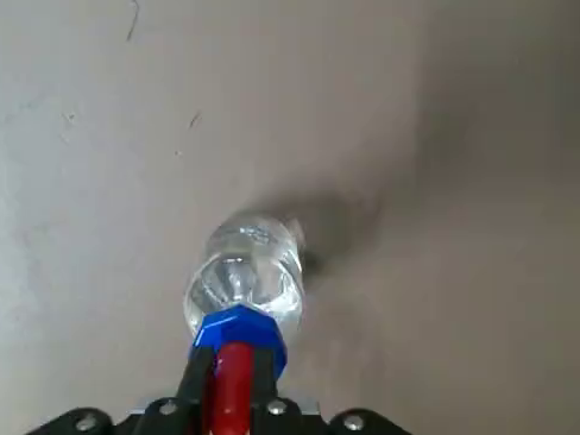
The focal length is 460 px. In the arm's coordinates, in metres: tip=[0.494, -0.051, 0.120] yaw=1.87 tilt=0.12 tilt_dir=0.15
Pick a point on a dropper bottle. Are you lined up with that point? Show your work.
Dropper bottle: at (247, 272)
Spot straight below the gripper: (235, 370)
Offset right in the picture ≈ 0.002 m
Offset up in the picture ≈ 0.013 m
Picture right, in the arm's axes = (cos(yaw), sin(yaw)) = (cos(1.87), sin(1.87)) = (-0.295, 0.956)
Picture up, in the arm's axes = (-sin(yaw), cos(yaw)) = (-0.956, -0.295)
Move = offset right × picture right + offset up × picture up = 0.002 × (-0.295, 0.956) + 0.013 × (-0.956, -0.295) = (-0.013, -0.002) m
New position = tip + move = (0.494, -0.051) + (-0.013, -0.002) = (0.481, -0.053) m
Distance to move = √((-0.013)² + (-0.002)²) = 0.013 m
Lined up (within 0.02 m)? 0.013 < 0.02, so yes
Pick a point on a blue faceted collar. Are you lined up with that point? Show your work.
Blue faceted collar: at (241, 328)
Spot straight below the gripper: (235, 370)
Offset right in the picture ≈ 0.002 m
Offset up in the picture ≈ 0.010 m
Picture right, in the arm's axes = (cos(yaw), sin(yaw)) = (cos(1.87), sin(1.87)) = (-0.295, 0.956)
Picture up, in the arm's axes = (-sin(yaw), cos(yaw)) = (-0.956, -0.295)
Move = offset right × picture right + offset up × picture up = 0.002 × (-0.295, 0.956) + 0.010 × (-0.956, -0.295) = (-0.010, -0.001) m
New position = tip + move = (0.494, -0.051) + (-0.010, -0.001) = (0.484, -0.052) m
Distance to move = √((-0.010)² + (-0.001)²) = 0.010 m
Lined up (within 0.02 m)? 0.010 < 0.02, so yes
